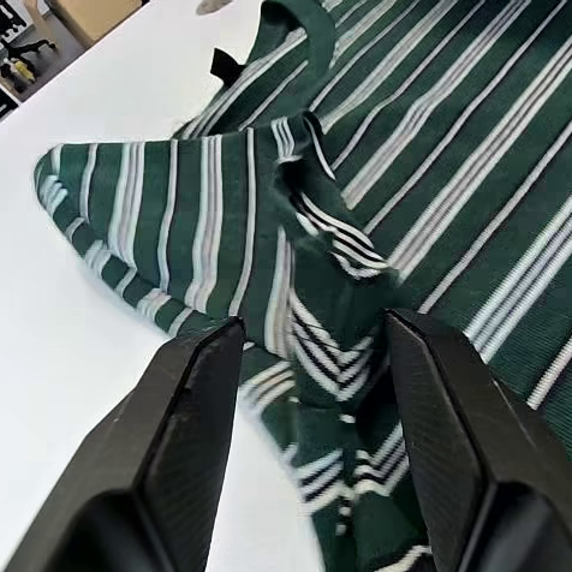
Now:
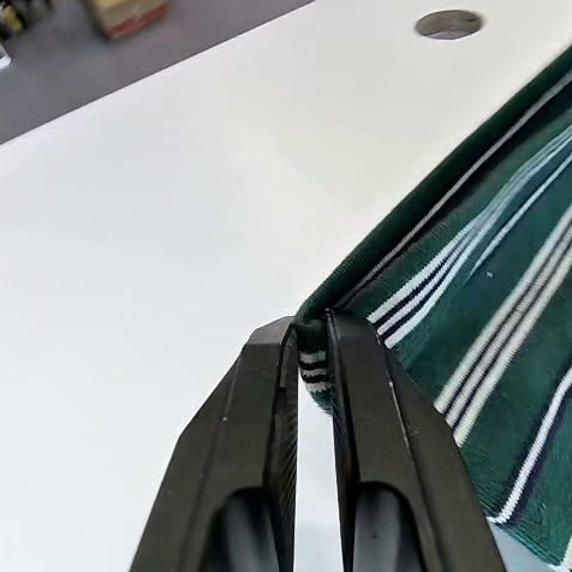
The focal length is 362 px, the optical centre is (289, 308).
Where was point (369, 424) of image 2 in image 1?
on the gripper
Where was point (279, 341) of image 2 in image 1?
on the gripper
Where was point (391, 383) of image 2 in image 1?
on the gripper
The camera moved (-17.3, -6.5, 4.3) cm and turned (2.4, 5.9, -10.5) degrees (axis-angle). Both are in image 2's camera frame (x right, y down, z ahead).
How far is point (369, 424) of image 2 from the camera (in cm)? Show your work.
Same point in image 1: it moves with the camera, so can't triangulate
Depth by eye ≈ 6.0 cm
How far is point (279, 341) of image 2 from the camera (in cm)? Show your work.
Same point in image 1: it moves with the camera, so can't triangulate
Depth by eye ≈ 7.8 cm
